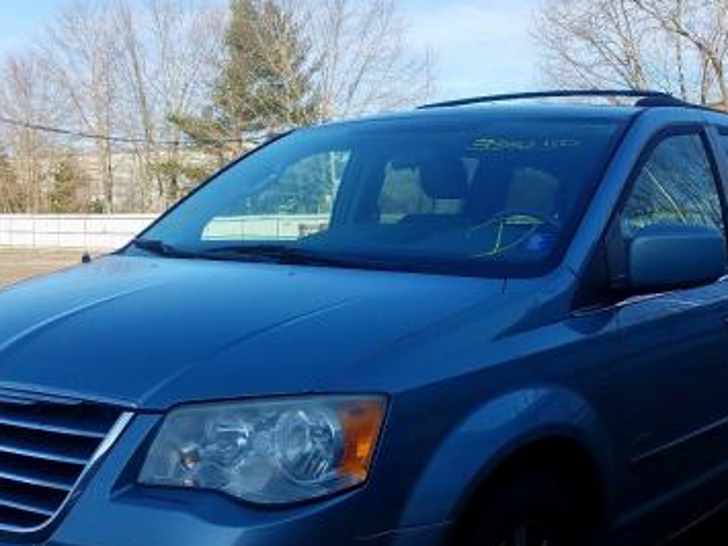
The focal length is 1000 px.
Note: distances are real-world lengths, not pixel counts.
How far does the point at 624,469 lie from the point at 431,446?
0.99 m

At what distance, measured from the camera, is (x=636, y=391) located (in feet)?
10.2

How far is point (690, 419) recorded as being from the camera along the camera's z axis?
3473mm

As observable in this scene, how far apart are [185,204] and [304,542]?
2327 millimetres

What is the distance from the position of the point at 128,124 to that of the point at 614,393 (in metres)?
59.2

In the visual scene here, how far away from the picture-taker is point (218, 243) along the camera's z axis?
12.0ft

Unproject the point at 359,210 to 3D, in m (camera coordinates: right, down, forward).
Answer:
(-0.01, -0.23, 3.72)

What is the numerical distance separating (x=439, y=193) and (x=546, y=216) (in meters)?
0.47

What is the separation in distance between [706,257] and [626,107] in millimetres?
876

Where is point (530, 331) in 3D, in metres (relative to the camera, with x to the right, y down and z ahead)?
(0.46, 0.16, 2.74)

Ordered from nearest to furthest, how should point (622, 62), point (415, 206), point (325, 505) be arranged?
1. point (325, 505)
2. point (415, 206)
3. point (622, 62)

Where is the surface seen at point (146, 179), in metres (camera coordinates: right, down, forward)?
(-13.11, -5.57, 61.39)

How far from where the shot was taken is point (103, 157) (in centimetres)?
6237

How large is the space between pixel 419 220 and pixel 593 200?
0.59m

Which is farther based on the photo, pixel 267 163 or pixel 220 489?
pixel 267 163

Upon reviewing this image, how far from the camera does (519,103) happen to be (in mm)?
4132

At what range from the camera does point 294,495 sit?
2.16m

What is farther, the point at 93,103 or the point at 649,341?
the point at 93,103

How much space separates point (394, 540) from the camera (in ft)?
7.36

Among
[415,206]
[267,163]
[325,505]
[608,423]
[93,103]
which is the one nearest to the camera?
[325,505]

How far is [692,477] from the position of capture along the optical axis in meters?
3.56

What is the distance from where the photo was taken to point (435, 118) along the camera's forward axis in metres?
4.00

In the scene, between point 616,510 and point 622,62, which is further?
point 622,62
